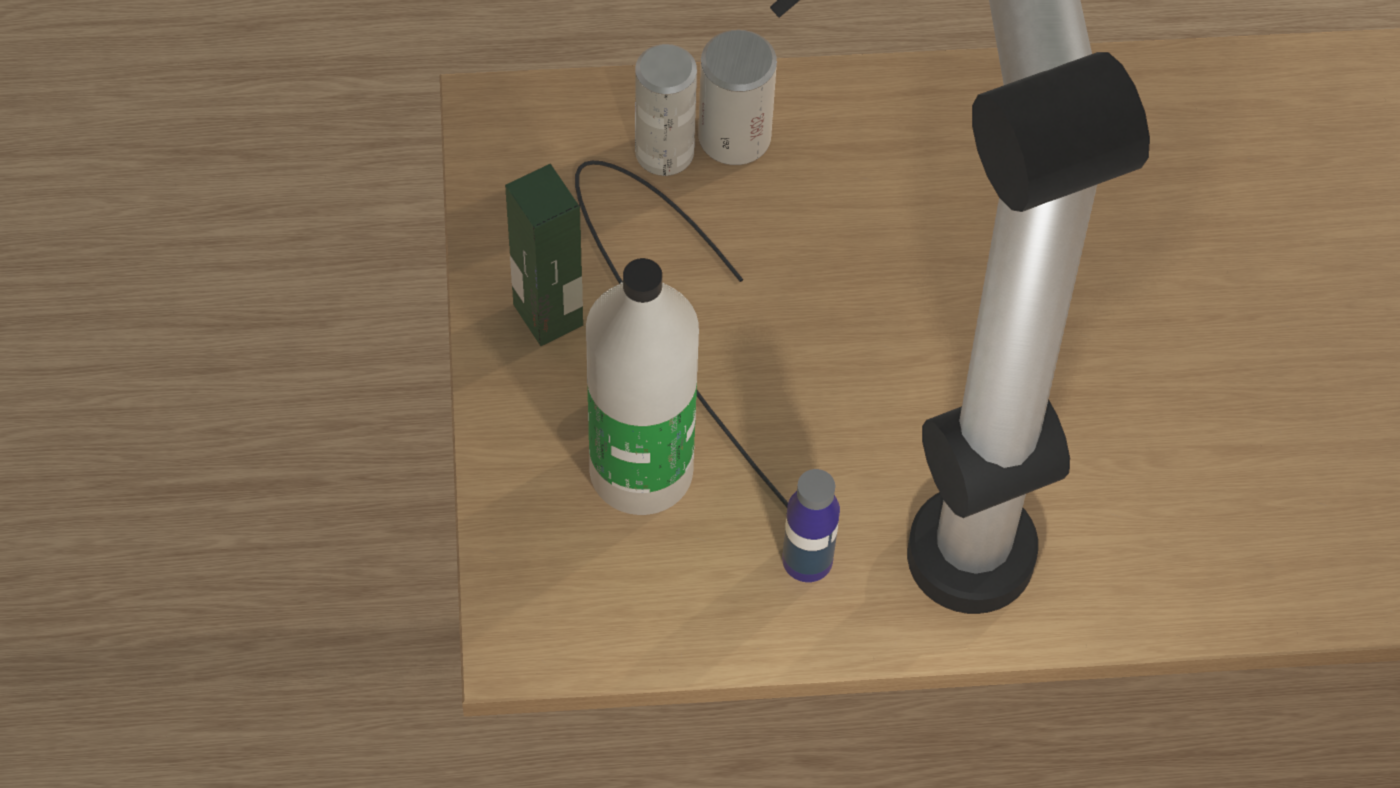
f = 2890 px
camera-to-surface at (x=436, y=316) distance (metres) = 3.22
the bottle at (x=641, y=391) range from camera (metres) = 2.24
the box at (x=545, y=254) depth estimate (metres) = 2.38
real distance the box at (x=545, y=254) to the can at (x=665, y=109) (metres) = 0.20
